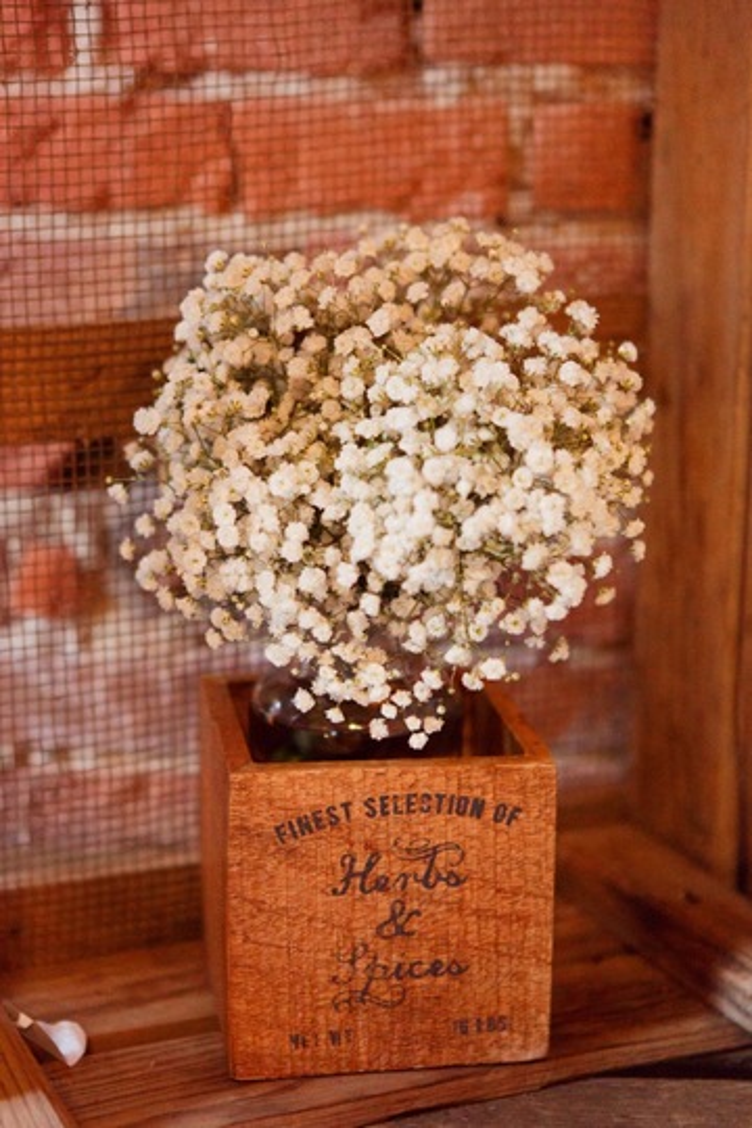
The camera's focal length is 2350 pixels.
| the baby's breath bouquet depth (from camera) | 759 mm |
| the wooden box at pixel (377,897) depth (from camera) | 807 mm |
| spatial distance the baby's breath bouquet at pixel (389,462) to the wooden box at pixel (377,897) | 155 mm |
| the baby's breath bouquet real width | 181 mm |
